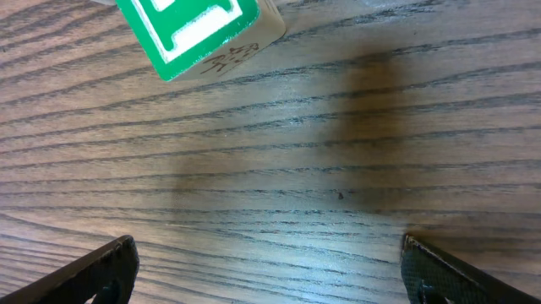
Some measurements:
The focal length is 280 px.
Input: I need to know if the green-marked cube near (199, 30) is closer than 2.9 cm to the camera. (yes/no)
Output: No.
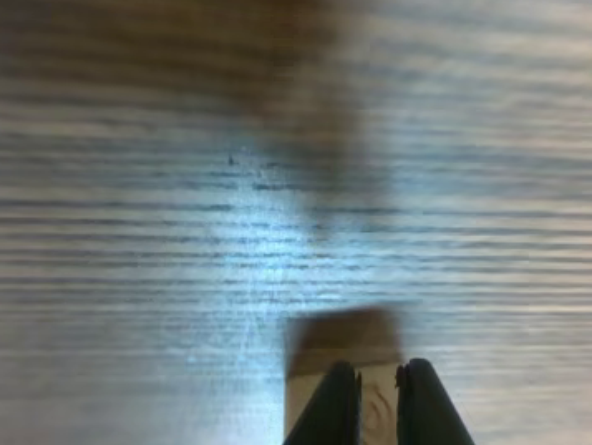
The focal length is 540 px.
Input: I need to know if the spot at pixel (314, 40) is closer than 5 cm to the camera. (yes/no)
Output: No.
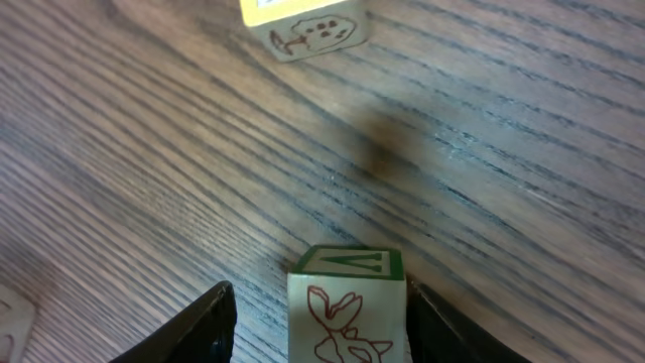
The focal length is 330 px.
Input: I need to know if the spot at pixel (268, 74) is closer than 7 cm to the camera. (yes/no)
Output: No.
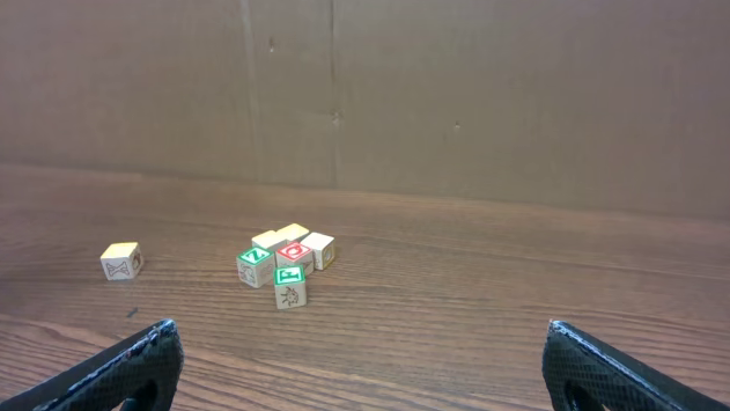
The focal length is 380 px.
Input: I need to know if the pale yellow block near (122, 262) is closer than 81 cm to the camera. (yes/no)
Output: Yes.
